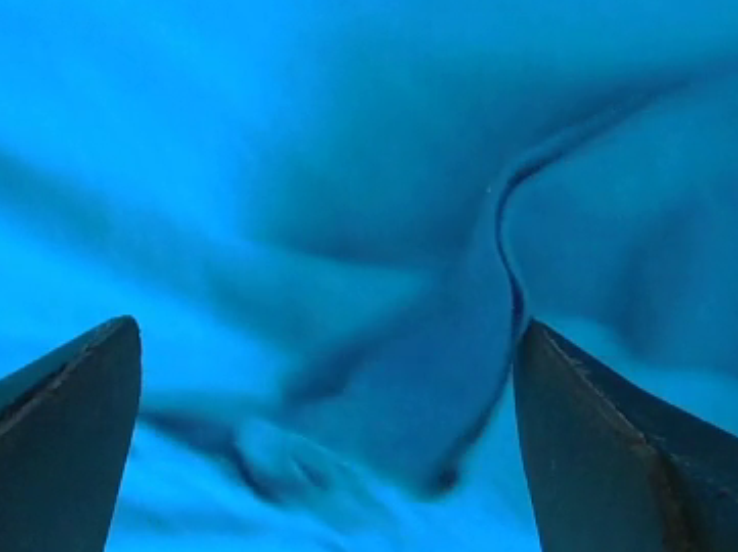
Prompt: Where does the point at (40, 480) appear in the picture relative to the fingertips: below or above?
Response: below

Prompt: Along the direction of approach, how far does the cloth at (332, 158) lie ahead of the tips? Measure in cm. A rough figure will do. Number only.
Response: 3

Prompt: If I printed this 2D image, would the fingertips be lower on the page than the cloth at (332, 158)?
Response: yes

